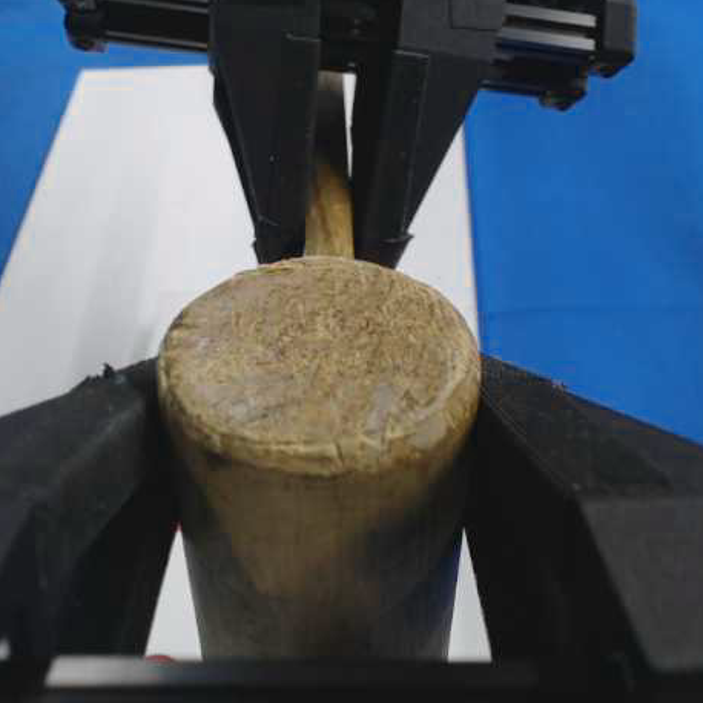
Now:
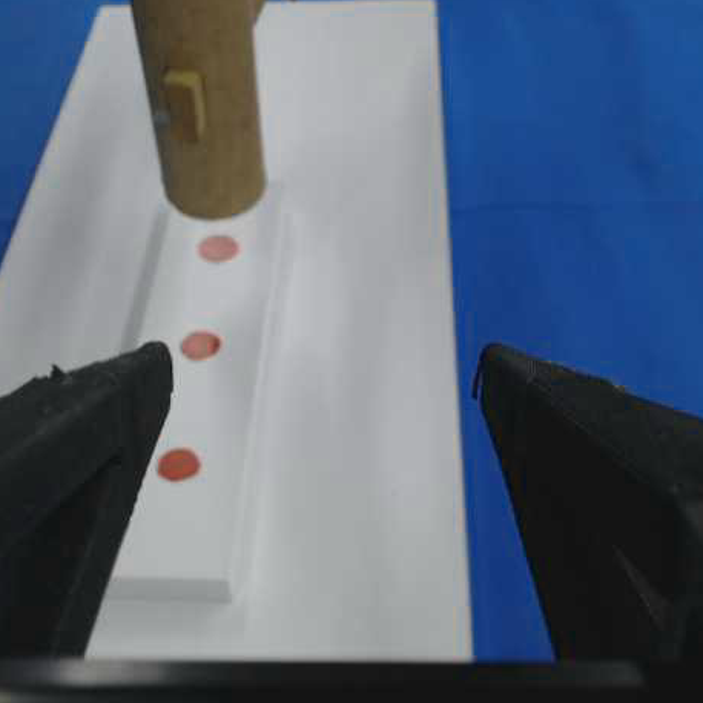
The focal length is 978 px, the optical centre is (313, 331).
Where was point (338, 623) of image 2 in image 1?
out of view
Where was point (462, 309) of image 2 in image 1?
hidden
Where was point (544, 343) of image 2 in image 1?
hidden
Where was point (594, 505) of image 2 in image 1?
on the gripper
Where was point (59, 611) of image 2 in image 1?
on the gripper
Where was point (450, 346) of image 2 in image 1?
hidden
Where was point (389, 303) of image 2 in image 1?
hidden
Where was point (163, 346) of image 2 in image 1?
moved
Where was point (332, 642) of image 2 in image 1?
out of view
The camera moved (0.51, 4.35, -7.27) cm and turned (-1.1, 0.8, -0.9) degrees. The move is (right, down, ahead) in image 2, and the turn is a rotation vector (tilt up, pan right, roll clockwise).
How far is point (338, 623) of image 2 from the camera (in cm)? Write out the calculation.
Same point in image 1: out of view, so can't triangulate
Depth ≈ 34.9 cm
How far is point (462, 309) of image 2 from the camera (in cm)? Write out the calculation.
Same point in image 1: hidden, so can't triangulate
Depth ≈ 45.2 cm
